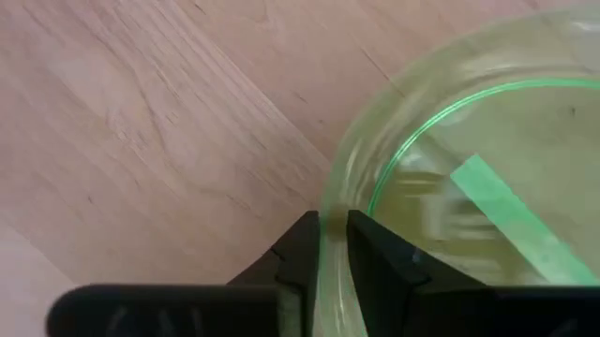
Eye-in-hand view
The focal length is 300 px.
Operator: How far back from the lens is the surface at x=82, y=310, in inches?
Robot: approximately 1.4 inches
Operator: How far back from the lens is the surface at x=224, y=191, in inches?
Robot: approximately 4.0 inches
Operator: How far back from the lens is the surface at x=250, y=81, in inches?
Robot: approximately 3.9 inches
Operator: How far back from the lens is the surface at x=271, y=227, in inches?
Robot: approximately 4.0 inches
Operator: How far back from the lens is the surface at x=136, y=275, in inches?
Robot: approximately 4.0 inches
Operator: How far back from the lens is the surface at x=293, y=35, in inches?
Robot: approximately 3.9 inches
